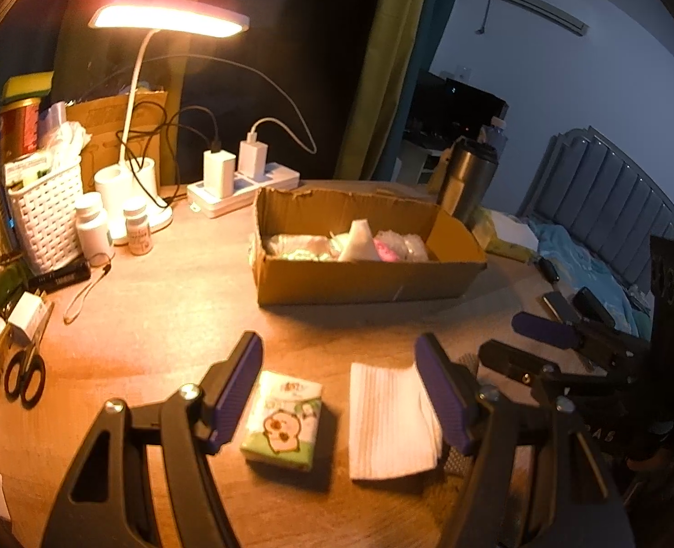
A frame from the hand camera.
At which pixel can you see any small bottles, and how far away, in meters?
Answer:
column 139, row 228, 0.247 metres
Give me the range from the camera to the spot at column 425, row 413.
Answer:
0.198 metres
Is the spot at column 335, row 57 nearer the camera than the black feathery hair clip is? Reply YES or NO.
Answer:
I'd need a view that shows the black feathery hair clip, and this one doesn't.
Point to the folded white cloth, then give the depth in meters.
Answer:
column 389, row 424, 0.199 metres
